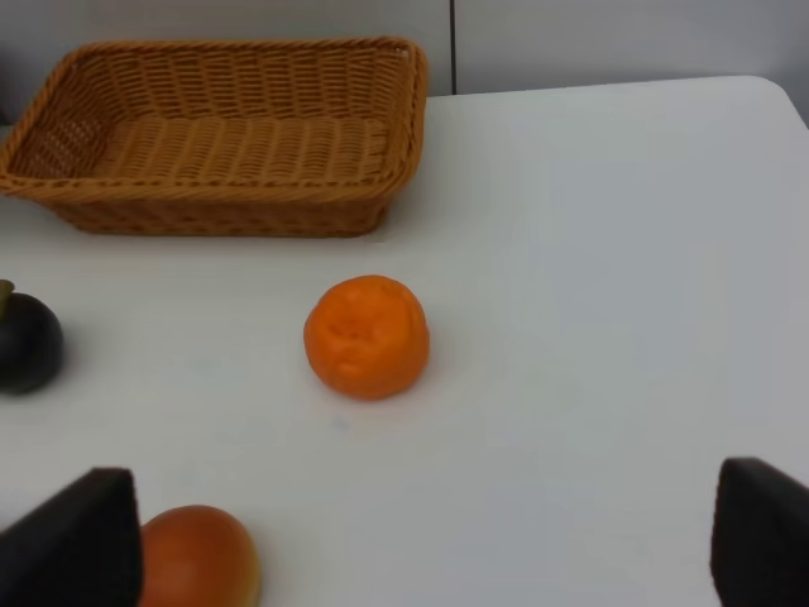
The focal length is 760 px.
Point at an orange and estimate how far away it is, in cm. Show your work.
Position in the image: (367, 335)
Edges: (309, 357), (425, 319)
Size in pixels = √((425 − 309)² + (357 − 319)²) = 122 px
Physical size ≈ 7.0 cm
Distance = focal length × physical size ÷ size in pixels = 760 × 7.0 ÷ 122 = 43.6 cm
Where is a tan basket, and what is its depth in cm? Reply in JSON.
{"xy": [144, 138], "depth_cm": 65.8}
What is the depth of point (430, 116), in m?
0.651
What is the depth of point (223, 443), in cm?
44.0
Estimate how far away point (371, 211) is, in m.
0.518
